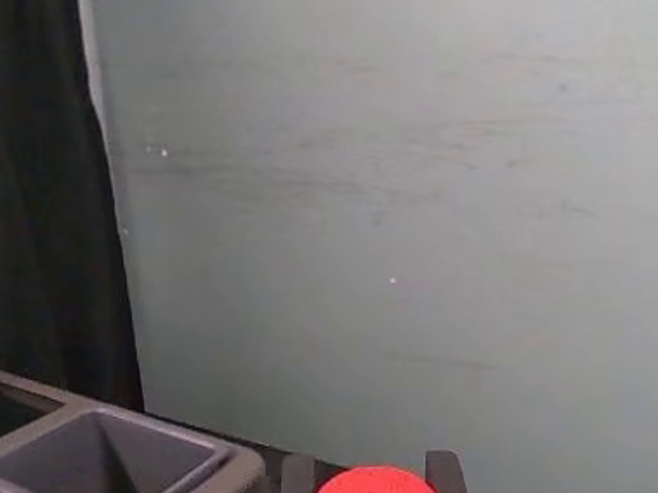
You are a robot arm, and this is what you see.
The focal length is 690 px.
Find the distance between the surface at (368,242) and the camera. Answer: From where the picture was taken, the surface at (368,242) is about 783 millimeters away.
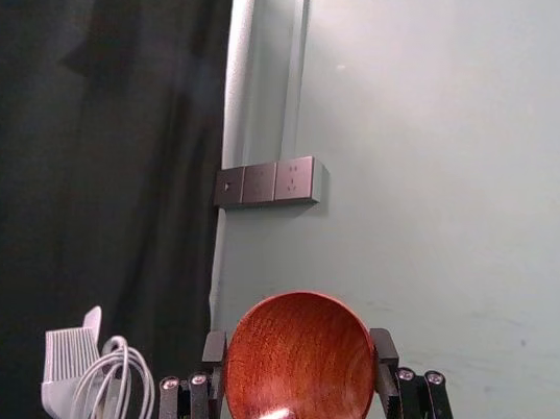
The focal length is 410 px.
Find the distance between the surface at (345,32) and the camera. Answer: From where the picture was taken, the surface at (345,32) is about 886 millimeters away.
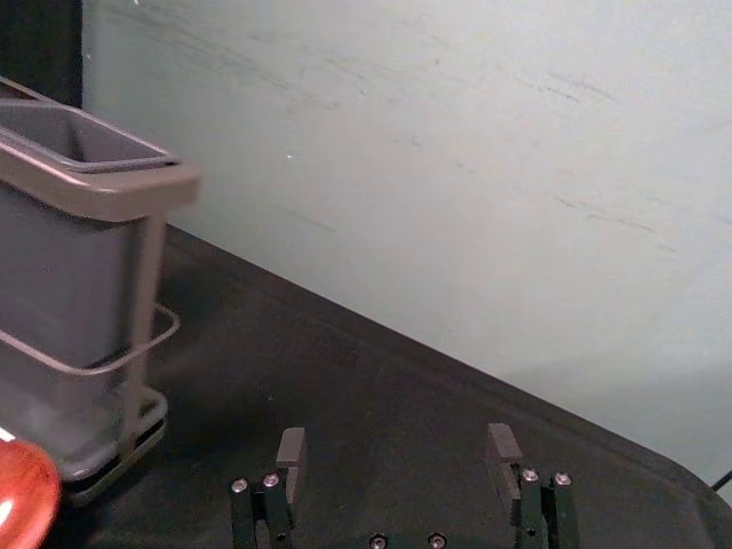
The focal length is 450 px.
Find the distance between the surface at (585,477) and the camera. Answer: From where the picture was taken, the surface at (585,477) is about 338 millimeters away.
